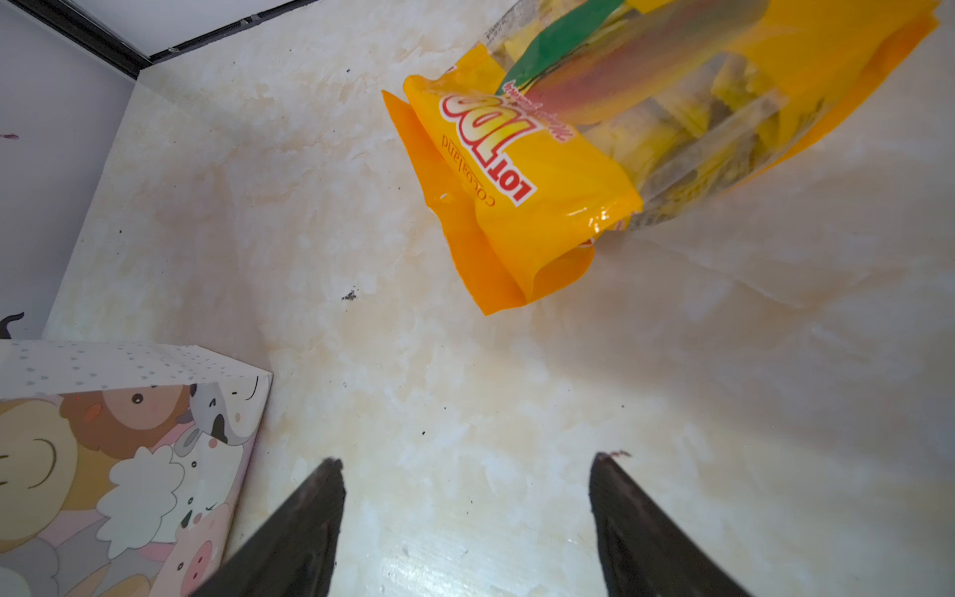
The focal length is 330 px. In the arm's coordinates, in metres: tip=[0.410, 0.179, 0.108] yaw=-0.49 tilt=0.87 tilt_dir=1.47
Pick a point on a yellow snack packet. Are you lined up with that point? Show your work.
Yellow snack packet: at (612, 108)
Where the gripper would land if lowered straight down: (533, 440)
Error right in the image ≈ 0.055 m
Error up in the image ≈ 0.118 m
Image right, in the arm's axes = (cos(yaw), sin(yaw)) = (cos(-0.49), sin(-0.49)) = (0.882, -0.471)
Image up, in the arm's axes = (-sin(yaw), cos(yaw)) = (0.471, 0.882)
Move = error right · image right + error up · image up = 0.055 · (0.882, -0.471) + 0.118 · (0.471, 0.882) = (0.104, 0.078) m
Goal = tip + move = (0.410, 0.179) + (0.104, 0.078) = (0.514, 0.257) m
Distance to move = √(0.104² + 0.078²) = 0.130 m
Lined up (within 0.02 m)? 0.130 ≥ 0.02, so no
